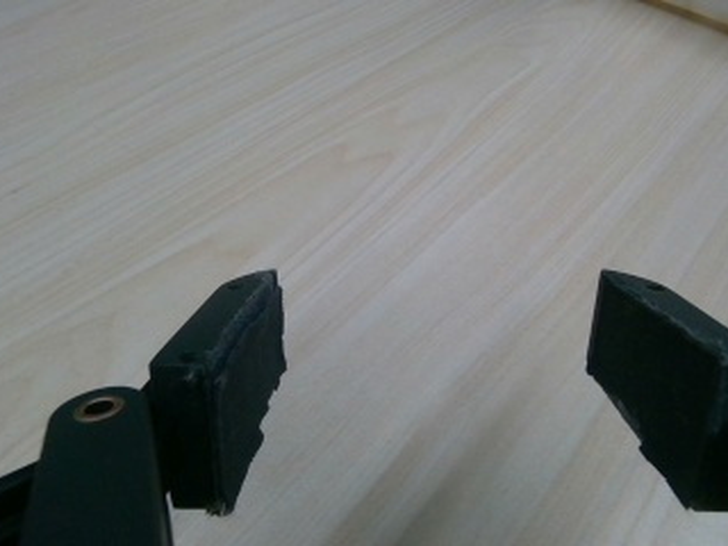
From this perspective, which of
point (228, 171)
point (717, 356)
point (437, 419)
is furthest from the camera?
point (228, 171)

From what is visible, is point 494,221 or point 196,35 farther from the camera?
point 196,35

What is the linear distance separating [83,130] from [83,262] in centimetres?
8.8

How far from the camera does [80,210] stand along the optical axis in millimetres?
215

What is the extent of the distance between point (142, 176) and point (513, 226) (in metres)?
0.16

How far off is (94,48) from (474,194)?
24.1 cm

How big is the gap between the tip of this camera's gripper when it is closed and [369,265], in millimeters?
79

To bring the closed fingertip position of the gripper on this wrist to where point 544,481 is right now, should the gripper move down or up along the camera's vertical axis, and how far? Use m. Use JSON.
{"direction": "down", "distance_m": 0.053}

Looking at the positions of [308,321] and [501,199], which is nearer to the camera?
[308,321]

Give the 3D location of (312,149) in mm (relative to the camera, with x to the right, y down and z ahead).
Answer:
(-24, -58, 233)

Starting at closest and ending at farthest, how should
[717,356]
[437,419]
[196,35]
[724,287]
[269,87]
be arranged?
[717,356], [437,419], [724,287], [269,87], [196,35]

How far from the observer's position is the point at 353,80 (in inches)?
10.52

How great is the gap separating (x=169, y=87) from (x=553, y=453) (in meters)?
0.26

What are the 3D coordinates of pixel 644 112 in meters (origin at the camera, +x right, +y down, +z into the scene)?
(0.143, -0.082, 0.242)

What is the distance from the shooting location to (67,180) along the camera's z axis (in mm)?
226

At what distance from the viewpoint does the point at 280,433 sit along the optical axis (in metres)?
0.15

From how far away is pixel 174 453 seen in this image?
2.77 inches

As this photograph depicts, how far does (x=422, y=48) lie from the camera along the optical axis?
286mm

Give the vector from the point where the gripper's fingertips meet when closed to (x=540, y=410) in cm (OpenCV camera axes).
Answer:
(3.9, 3.6, 3.9)

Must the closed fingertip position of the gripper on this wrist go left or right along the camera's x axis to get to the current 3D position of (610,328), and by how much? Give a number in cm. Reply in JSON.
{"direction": "right", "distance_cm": 3.1}

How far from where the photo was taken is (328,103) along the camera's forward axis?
0.837 feet

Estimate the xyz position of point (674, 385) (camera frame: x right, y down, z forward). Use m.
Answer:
(0.049, 0.018, 0.075)

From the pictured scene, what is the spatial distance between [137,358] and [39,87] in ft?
0.63

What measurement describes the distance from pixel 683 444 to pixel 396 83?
23.4 centimetres

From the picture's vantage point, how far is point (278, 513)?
0.14 meters

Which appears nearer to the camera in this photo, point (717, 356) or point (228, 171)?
point (717, 356)

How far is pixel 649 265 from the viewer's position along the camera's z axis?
18.3cm
